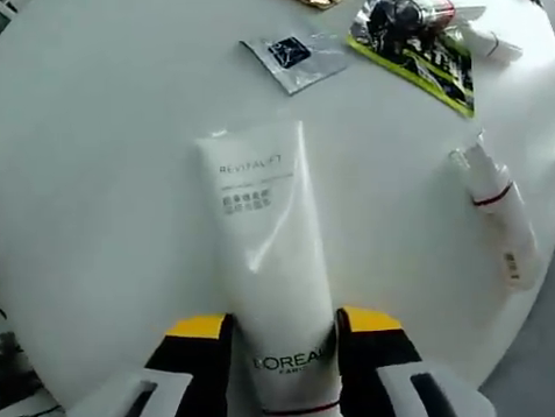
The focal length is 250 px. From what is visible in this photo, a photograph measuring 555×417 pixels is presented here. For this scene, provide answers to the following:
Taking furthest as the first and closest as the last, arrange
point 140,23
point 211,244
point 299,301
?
1. point 140,23
2. point 211,244
3. point 299,301

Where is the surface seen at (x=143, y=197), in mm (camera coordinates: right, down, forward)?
(-81, -6, 134)

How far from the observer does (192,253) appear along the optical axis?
5.10 inches

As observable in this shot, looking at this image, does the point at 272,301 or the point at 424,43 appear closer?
the point at 272,301

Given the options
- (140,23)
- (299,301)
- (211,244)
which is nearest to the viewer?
(299,301)

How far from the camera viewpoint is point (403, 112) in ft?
0.465

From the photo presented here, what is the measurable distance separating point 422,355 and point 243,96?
0.206 m

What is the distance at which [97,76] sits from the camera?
5.80 inches

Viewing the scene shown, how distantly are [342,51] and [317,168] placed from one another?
3.70 inches

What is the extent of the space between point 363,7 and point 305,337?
23.9 cm

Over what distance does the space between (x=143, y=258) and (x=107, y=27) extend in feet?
0.783

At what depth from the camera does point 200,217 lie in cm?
13.2

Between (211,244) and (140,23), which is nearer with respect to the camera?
(211,244)

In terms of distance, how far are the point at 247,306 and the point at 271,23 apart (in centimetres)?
19.2

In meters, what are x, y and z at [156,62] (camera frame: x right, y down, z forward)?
(-0.092, -0.110, 0.147)

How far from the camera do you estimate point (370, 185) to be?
0.135 meters

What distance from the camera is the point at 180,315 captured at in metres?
0.125

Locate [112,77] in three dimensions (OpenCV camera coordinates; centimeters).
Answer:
(-13.4, -10.5, 14.6)

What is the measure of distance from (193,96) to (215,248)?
0.098 meters

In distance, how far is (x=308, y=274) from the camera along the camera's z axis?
10.9 cm

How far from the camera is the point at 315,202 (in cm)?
13.3

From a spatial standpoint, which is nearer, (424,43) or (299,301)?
(299,301)

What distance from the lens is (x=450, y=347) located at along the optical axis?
120mm
